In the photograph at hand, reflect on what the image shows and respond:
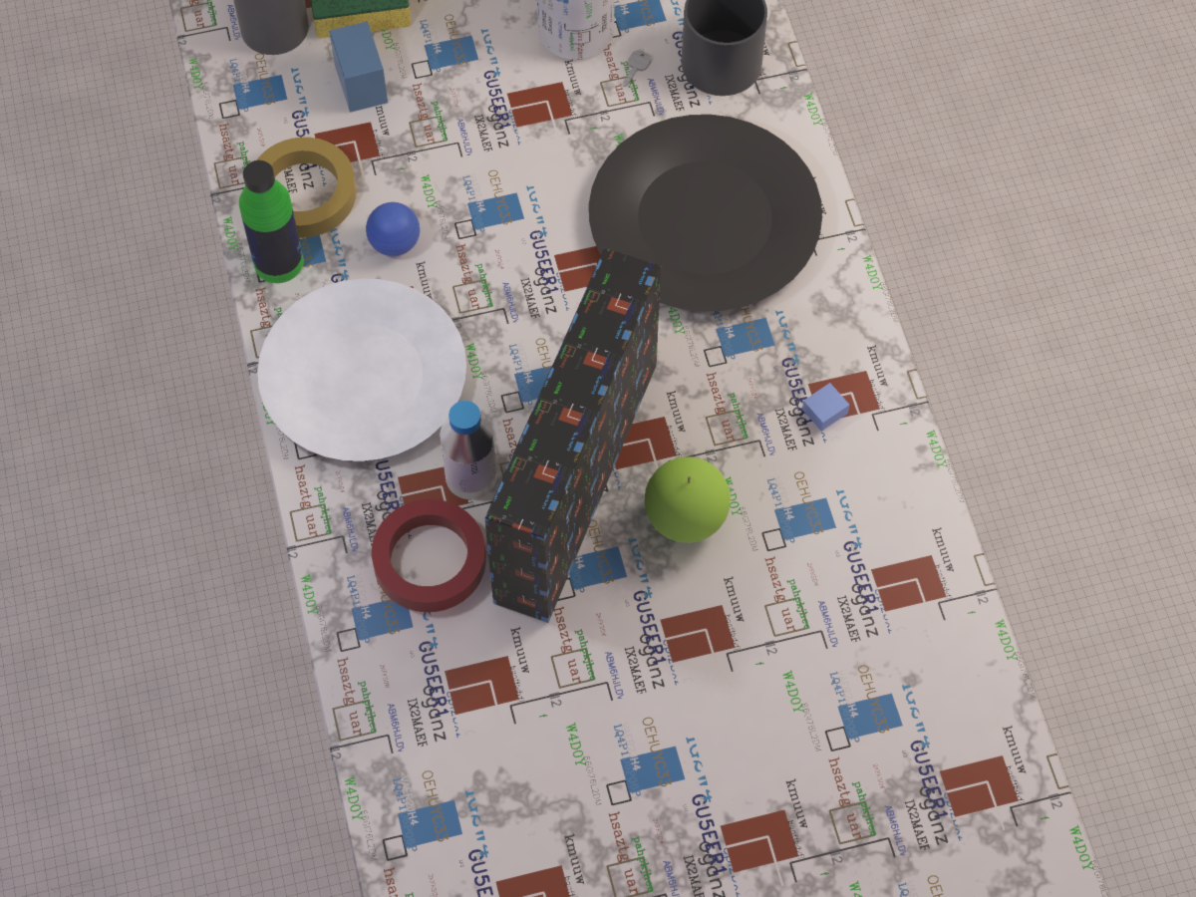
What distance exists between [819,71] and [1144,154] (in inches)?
18.66

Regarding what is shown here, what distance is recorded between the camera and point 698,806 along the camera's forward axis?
2.143 metres

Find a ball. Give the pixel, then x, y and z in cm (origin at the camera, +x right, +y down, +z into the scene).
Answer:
[393,228], at (-20.9, -22.4, 236.9)

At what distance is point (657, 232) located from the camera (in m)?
2.424

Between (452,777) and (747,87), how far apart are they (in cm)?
83.5

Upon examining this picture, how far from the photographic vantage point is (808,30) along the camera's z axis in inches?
132.56

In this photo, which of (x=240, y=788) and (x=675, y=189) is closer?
(x=675, y=189)

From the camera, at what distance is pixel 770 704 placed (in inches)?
86.19

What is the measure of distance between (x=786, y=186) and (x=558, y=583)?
52.3 centimetres

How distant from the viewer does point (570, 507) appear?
7.002 feet

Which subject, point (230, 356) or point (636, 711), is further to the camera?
point (230, 356)

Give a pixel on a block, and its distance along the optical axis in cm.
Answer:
(825,407), 231.3 cm

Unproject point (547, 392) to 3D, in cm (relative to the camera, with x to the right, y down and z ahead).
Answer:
(-4.6, -5.1, 212.1)

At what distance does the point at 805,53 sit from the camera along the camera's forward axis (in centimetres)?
334.8

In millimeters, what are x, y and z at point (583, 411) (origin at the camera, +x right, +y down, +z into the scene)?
(-13, -34, 2112)

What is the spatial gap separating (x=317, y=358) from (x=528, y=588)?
1.194 feet

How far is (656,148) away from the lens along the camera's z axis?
2463 mm

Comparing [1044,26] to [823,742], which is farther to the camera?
[1044,26]

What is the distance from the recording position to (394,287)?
2.376 metres
